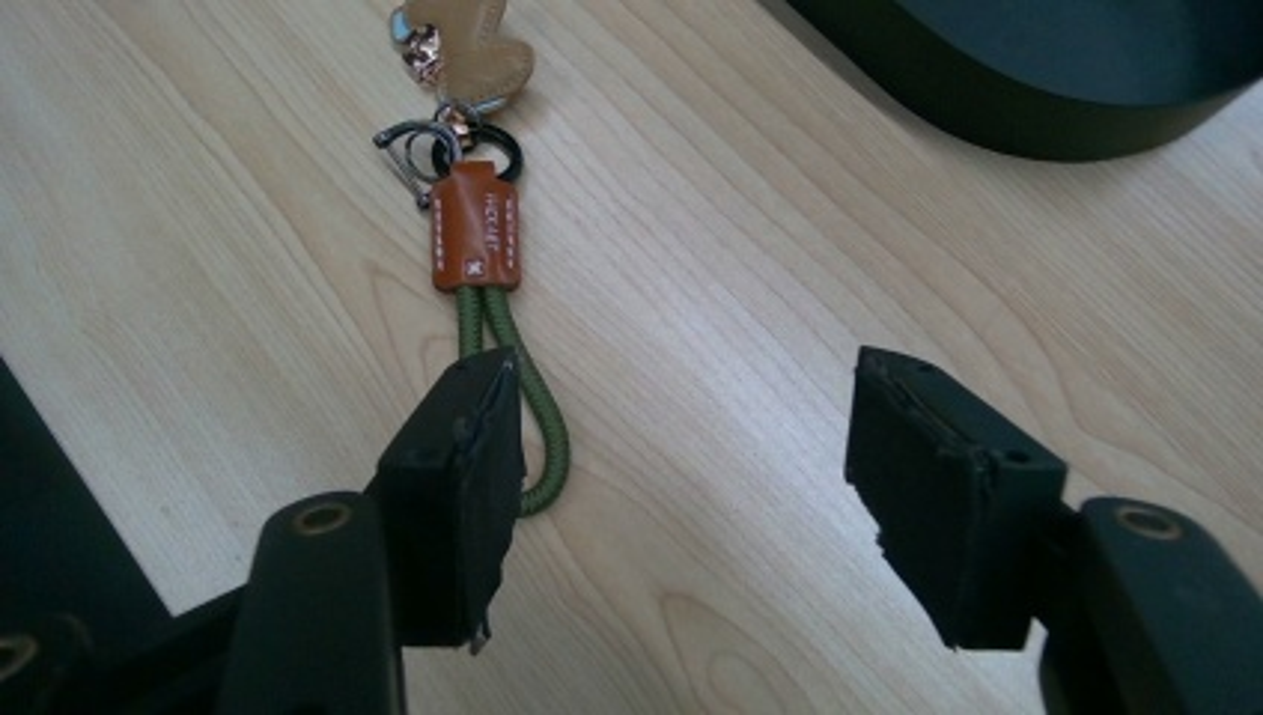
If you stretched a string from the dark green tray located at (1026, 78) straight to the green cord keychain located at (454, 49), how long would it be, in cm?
18.4
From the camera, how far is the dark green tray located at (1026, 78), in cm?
20.8
